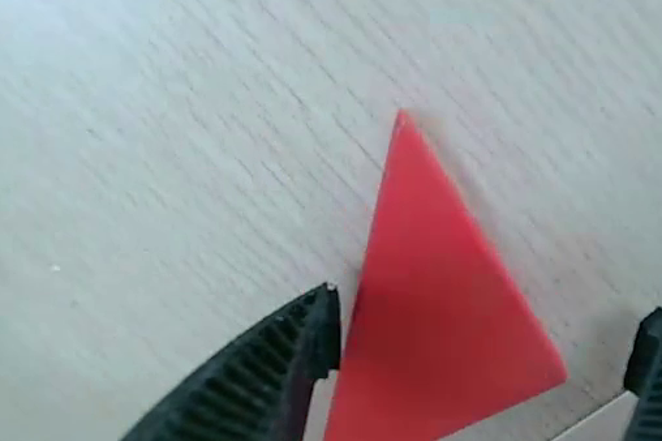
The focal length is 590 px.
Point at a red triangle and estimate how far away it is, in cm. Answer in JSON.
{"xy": [447, 349], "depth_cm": 12.9}
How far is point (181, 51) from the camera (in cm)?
11.3
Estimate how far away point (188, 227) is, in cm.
12.7
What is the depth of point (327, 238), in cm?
12.7
